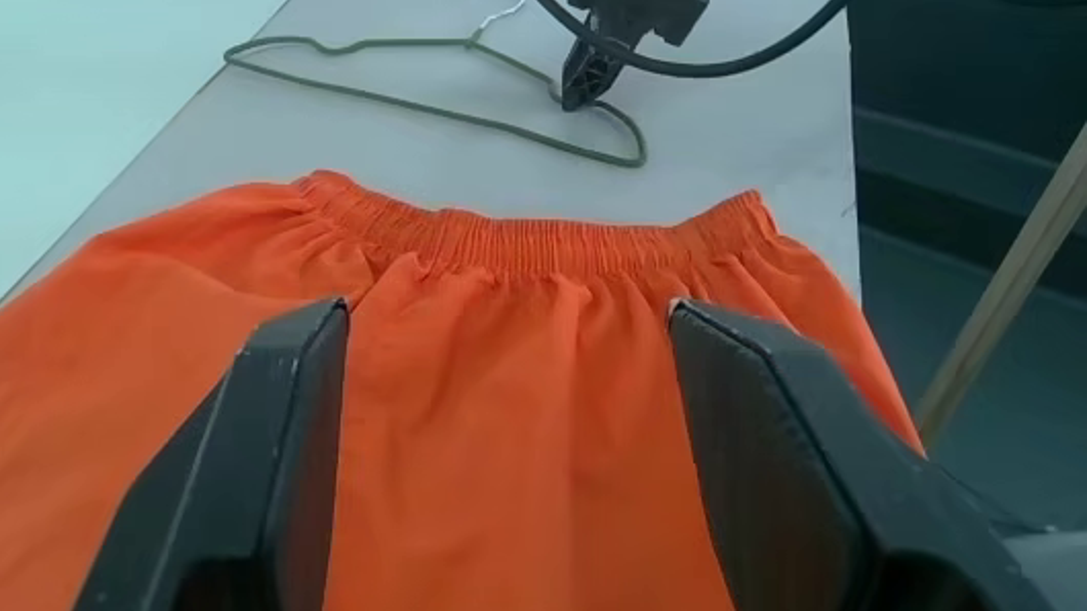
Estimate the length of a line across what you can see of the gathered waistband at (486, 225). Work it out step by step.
Actual size ≈ 21.7 cm
Edge pixels: (325, 218), (766, 238)
Size in the image = √((766 − 325)² + (238 − 218)²) = 441 px
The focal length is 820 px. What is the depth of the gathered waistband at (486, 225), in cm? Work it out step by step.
Distance = focal length × actual size / size in the image = 820 × 21.7 / 441 = 40.3 cm
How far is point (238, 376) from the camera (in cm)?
7.5
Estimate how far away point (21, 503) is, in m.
0.312
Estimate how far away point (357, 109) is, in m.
0.519
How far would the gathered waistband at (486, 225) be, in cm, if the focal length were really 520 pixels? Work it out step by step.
Distance = focal length × actual size / size in the image = 520 × 21.7 / 441 = 25.6 cm
